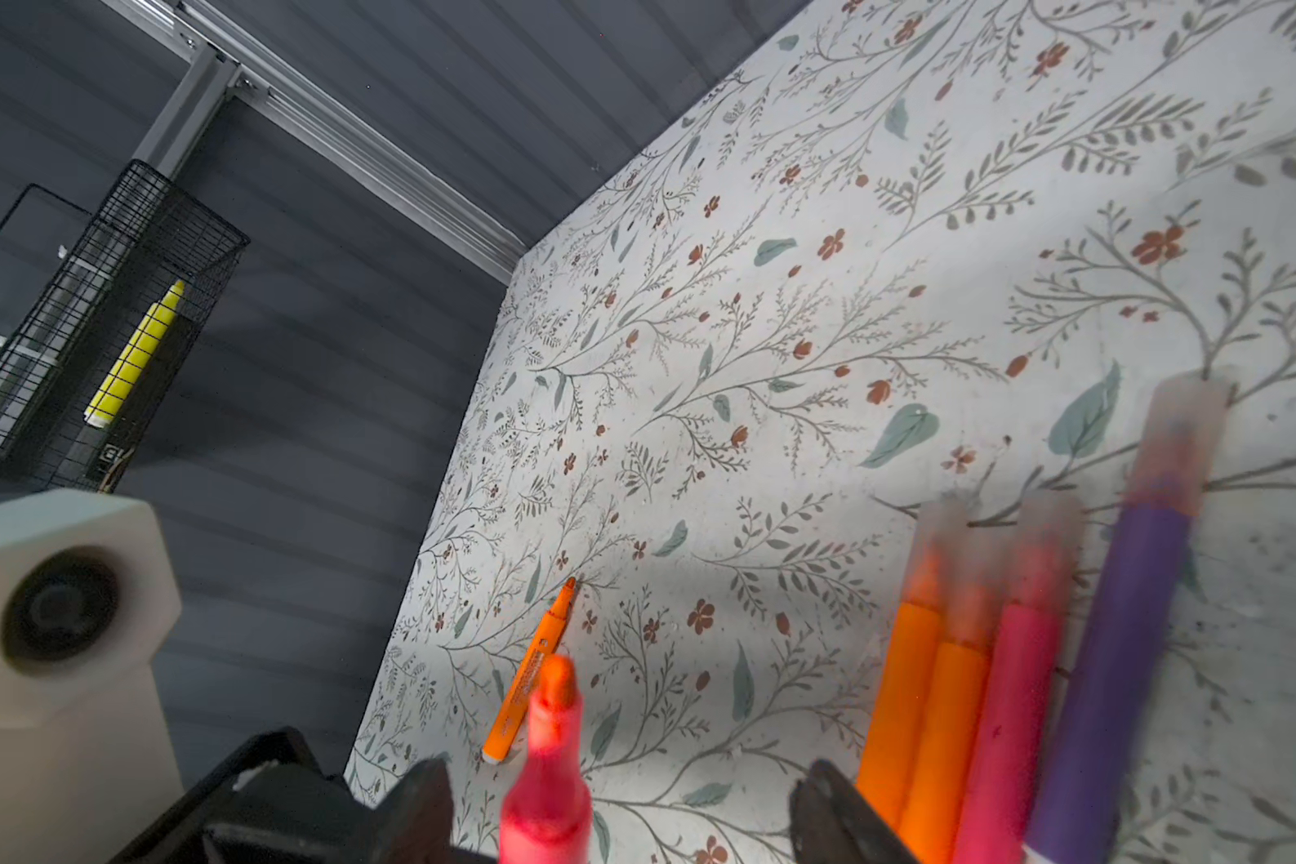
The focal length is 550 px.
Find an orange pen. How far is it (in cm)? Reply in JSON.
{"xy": [514, 709], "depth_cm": 35.4}
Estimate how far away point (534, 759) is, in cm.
8.6
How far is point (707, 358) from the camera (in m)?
0.349
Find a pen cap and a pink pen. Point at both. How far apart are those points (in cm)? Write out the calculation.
Pen cap: pixel (1183, 426), depth ≈ 15.1 cm
Pink pen: pixel (987, 855), depth ≈ 14.9 cm
Difference across the image ≈ 12.3 cm
Depth difference = 15.1 - 14.9 = 0.2 cm
Straight-line distance = √(difference across the image² + depth difference²) = √(12.3² + 0.2²) = 12.3 cm
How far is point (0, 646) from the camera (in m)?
0.086
